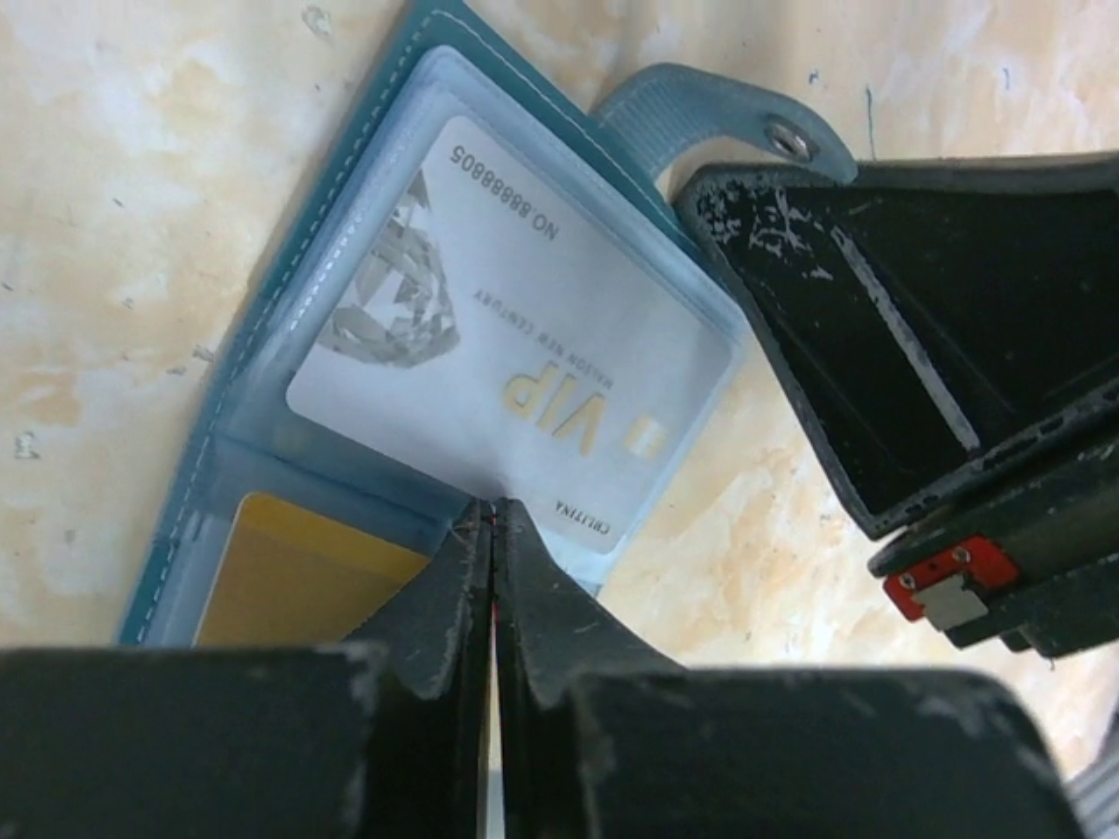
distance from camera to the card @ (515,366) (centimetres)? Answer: Seen from the camera, the card @ (515,366) lies at a depth of 14.5 centimetres.
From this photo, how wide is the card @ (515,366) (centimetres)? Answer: From the image, the width of the card @ (515,366) is estimated at 5.7 centimetres.
